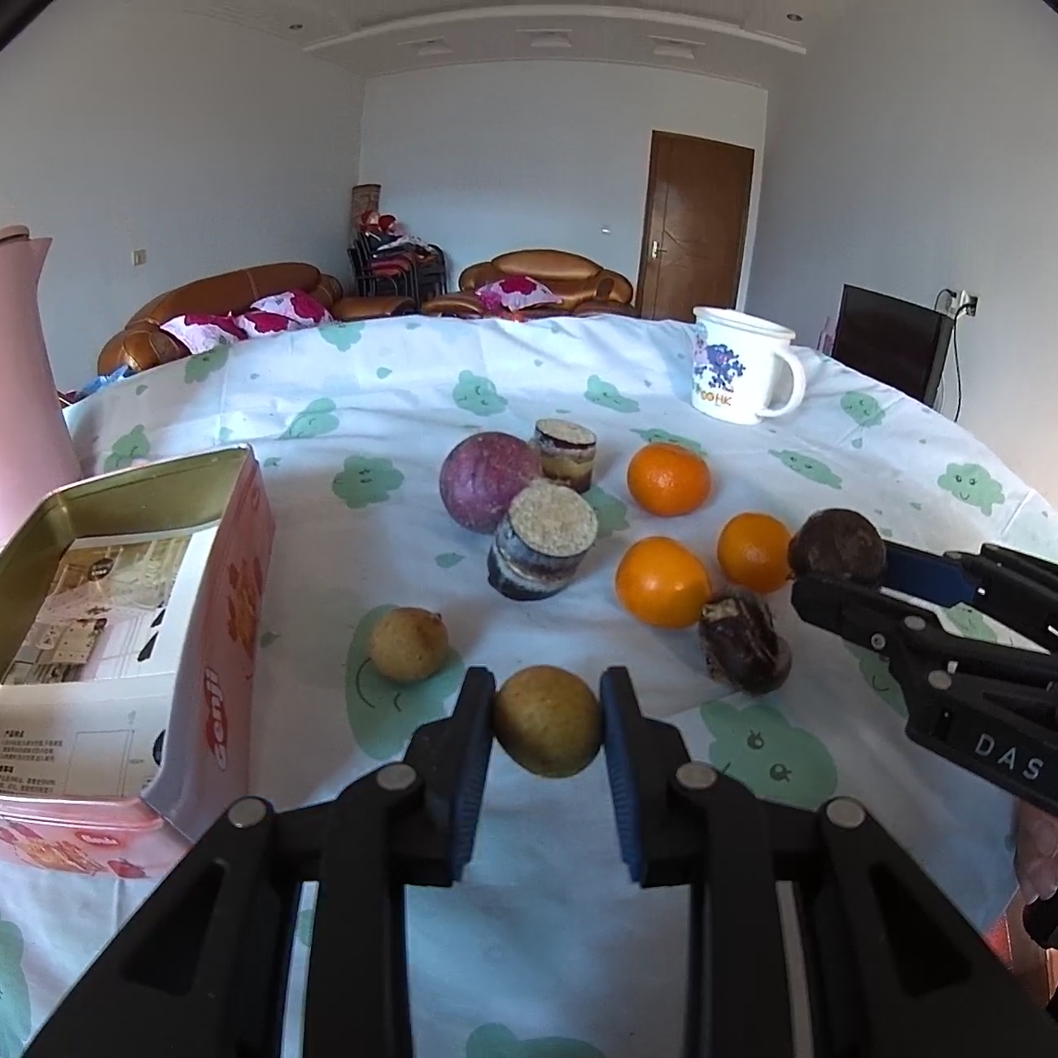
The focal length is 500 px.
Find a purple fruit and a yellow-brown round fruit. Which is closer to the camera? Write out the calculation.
Purple fruit: pixel (486, 472), depth ≈ 22.1 cm
Yellow-brown round fruit: pixel (544, 710), depth ≈ 10.2 cm
Comparison: 10.2 < 22.1
Answer: yellow-brown round fruit
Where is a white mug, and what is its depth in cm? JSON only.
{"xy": [739, 351], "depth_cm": 38.2}
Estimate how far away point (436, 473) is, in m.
0.29
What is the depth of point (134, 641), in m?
0.16
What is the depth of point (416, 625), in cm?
16.0
